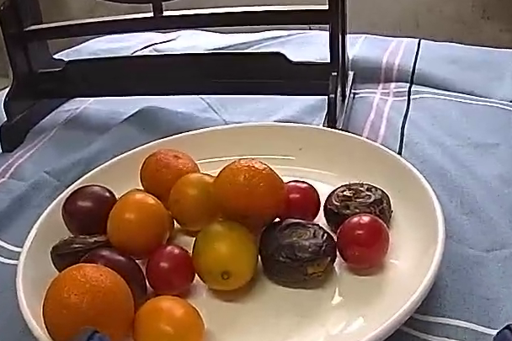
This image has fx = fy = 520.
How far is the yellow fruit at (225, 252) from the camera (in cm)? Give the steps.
Real size ≈ 4.2 cm
Endpoints: (225, 218), (225, 295)
Size in the image = 295 - 218 = 77 px
Distance = focal length × real size / size in the image = 520 × 4.2 / 77 = 28.4 cm
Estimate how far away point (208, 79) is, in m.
0.48
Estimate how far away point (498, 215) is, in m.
0.34
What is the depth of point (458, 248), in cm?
31.9
